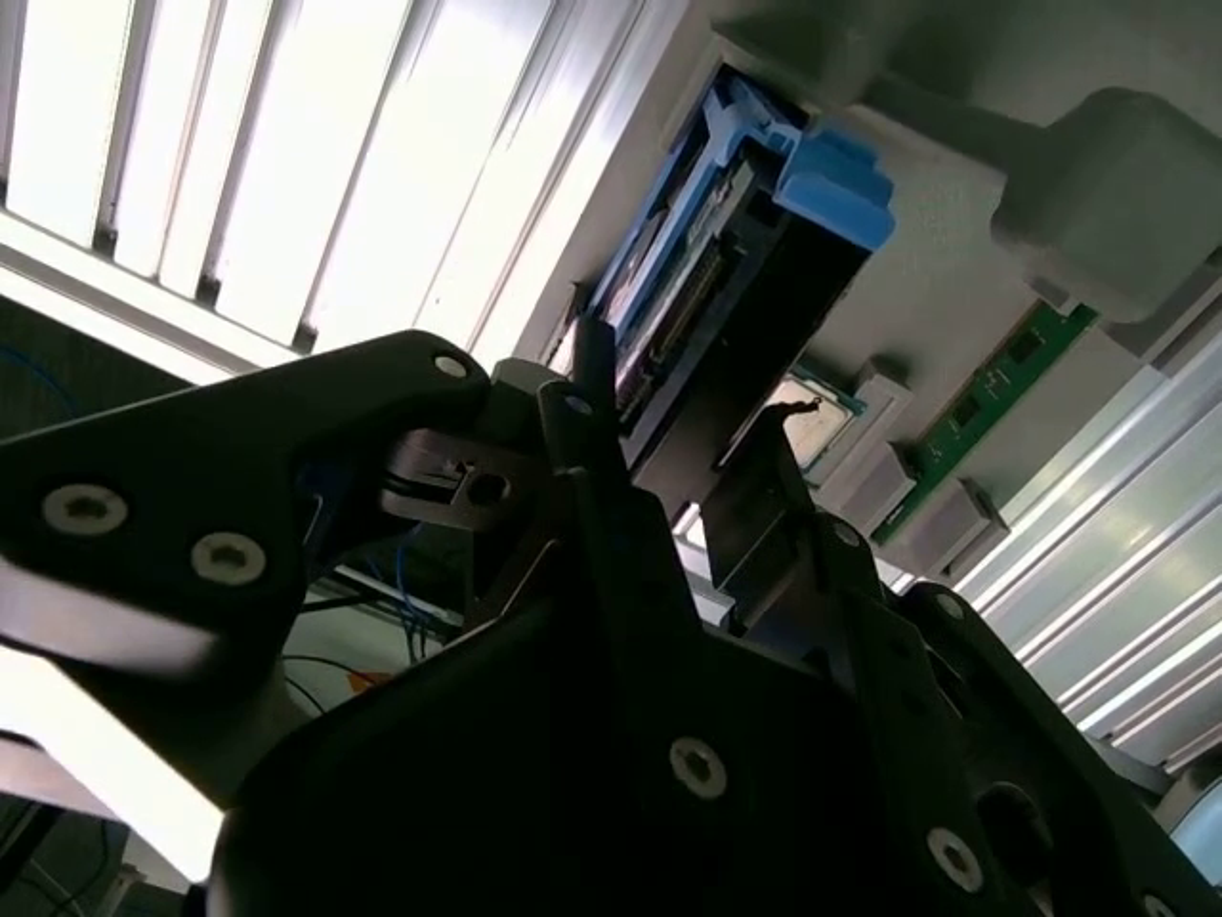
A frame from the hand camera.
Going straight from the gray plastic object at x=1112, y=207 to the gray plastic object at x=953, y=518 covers 0.200 m.
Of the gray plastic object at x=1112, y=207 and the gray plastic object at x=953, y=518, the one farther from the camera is the gray plastic object at x=953, y=518.
